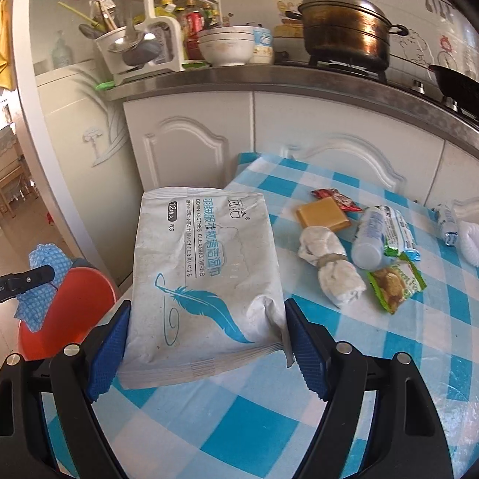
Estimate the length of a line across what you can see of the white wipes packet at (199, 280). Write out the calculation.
Real size ≈ 7.4 cm
Edges: (132, 291), (278, 269)
Apparent size = √((278 − 132)² + (291 − 269)²) = 148 px
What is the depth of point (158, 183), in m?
0.702
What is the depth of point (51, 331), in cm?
35.7
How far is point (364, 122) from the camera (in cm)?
30.4
